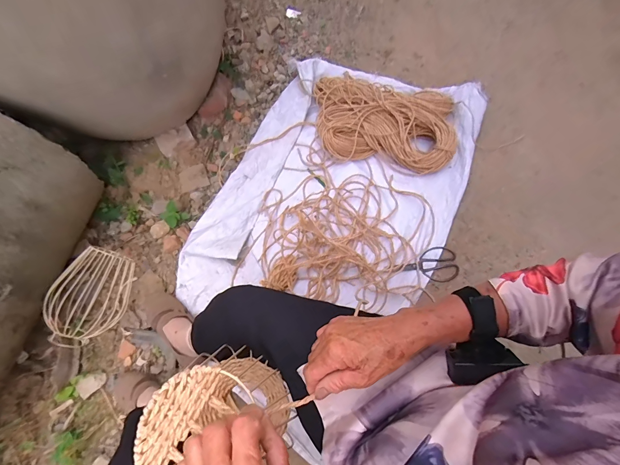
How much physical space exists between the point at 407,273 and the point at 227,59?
109.3 centimetres

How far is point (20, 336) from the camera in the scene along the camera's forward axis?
2.436 ft

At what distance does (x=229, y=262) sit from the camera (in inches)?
36.37

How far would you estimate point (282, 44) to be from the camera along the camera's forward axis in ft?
4.34

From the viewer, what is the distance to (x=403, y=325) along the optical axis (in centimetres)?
33.3

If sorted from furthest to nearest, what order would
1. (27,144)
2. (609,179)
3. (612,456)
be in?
(609,179)
(27,144)
(612,456)

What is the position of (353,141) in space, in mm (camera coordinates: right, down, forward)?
(145, -302, 1035)

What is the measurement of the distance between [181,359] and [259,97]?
945 mm

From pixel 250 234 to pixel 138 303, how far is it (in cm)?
37.7

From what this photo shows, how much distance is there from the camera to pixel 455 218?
964 millimetres

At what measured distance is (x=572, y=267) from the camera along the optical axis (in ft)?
1.04

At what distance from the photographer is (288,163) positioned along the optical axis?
1.07 m

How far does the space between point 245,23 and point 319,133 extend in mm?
720

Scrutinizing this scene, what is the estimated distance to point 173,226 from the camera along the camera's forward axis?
96.9 centimetres

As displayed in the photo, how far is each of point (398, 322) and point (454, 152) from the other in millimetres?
839

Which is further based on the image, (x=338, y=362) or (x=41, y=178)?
(x=41, y=178)

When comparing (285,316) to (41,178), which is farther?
(41,178)

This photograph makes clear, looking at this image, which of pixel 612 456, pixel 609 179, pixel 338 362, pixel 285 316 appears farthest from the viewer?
pixel 609 179

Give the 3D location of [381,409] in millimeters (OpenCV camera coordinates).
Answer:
(78, 192, 336)

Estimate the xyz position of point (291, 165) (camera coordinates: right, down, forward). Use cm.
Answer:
(-6.4, -23.1, 106.8)

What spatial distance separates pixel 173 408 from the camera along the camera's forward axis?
11.97 inches

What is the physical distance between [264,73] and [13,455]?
4.574 feet

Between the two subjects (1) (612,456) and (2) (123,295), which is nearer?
(1) (612,456)
